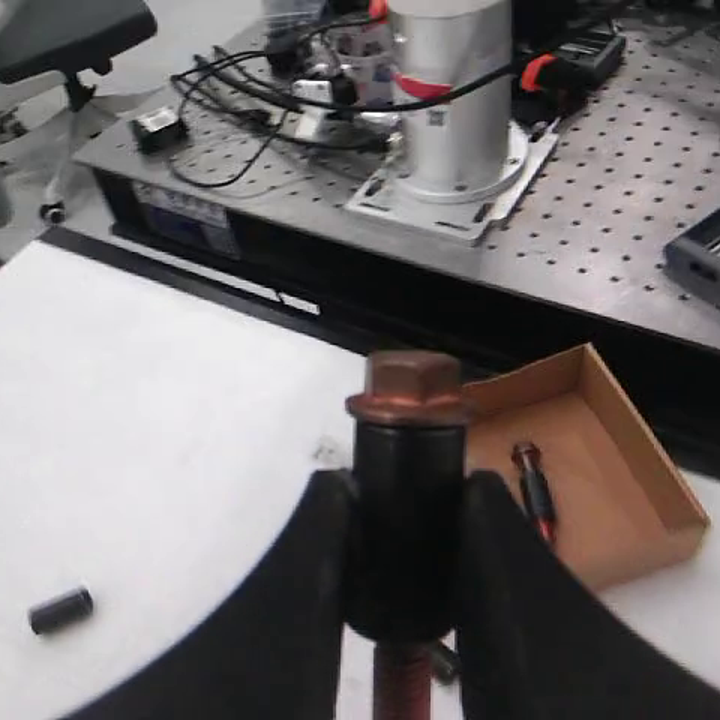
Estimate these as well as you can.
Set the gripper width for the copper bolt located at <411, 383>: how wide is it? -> 0.016 m
